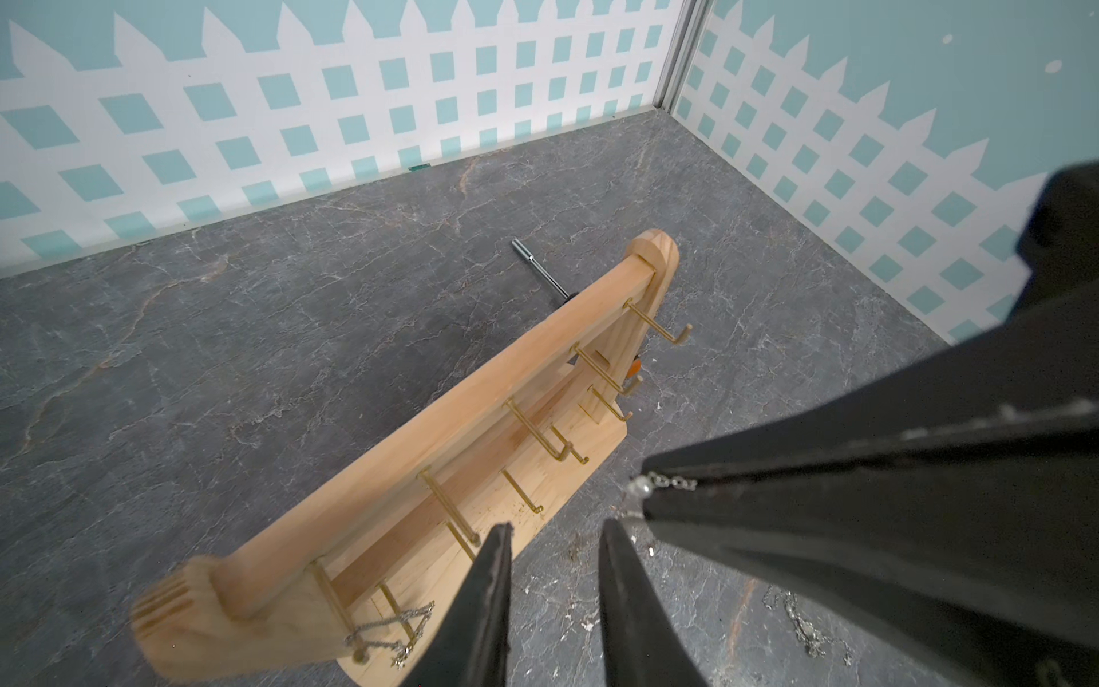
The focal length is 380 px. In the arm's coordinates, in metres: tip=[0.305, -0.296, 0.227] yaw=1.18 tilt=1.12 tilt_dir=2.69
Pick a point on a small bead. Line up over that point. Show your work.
Small bead: at (639, 489)
Spot straight below the gripper: (518, 608)
Error right in the picture ≈ 0.018 m
Error up in the picture ≈ 0.009 m
Picture right, in the arm's axes = (cos(yaw), sin(yaw)) = (cos(1.18), sin(1.18)) = (0.381, 0.925)
Picture up, in the arm's axes = (-sin(yaw), cos(yaw)) = (-0.925, 0.381)
Move = error right × picture right + error up × picture up = 0.018 × (0.381, 0.925) + 0.009 × (-0.925, 0.381) = (-0.001, 0.020) m
Goal = tip + move = (0.305, -0.296) + (-0.001, 0.020) = (0.304, -0.276) m
Length of the move = √((-0.001)² + 0.020²) = 0.02002 m
Already lined up (within 0.02 m)? 0.02002 ≥ 0.02, so no
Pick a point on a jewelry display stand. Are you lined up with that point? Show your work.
Jewelry display stand: at (476, 392)
Spot straight below the gripper: (518, 608)
Error right in the picture ≈ -0.027 m
Error up in the picture ≈ 0.057 m
Picture right, in the arm's axes = (cos(yaw), sin(yaw)) = (cos(1.18), sin(1.18)) = (0.381, 0.925)
Picture up, in the arm's axes = (-sin(yaw), cos(yaw)) = (-0.925, 0.381)
Move = error right × picture right + error up × picture up = -0.027 × (0.381, 0.925) + 0.057 × (-0.925, 0.381) = (-0.063, -0.003) m
Goal = tip + move = (0.305, -0.296) + (-0.063, -0.003) = (0.242, -0.299) m
Length of the move = √((-0.063)² + (-0.003)²) = 0.063 m
Lined up (within 0.02 m)? 0.063 ≥ 0.02, so no
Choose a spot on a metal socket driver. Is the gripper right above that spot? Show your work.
Metal socket driver: at (540, 269)
Spot straight below the gripper: (518, 608)
Error right in the picture ≈ 0.009 m
Error up in the picture ≈ 0.297 m
Picture right, in the arm's axes = (cos(yaw), sin(yaw)) = (cos(1.18), sin(1.18)) = (0.381, 0.925)
Picture up, in the arm's axes = (-sin(yaw), cos(yaw)) = (-0.925, 0.381)
Move = error right × picture right + error up × picture up = 0.009 × (0.381, 0.925) + 0.297 × (-0.925, 0.381) = (-0.271, 0.121) m
Goal = tip + move = (0.305, -0.296) + (-0.271, 0.121) = (0.034, -0.175) m
Length of the move = √((-0.271)² + 0.121²) = 0.297 m
Lined up (within 0.02 m)? 0.297 ≥ 0.02, so no
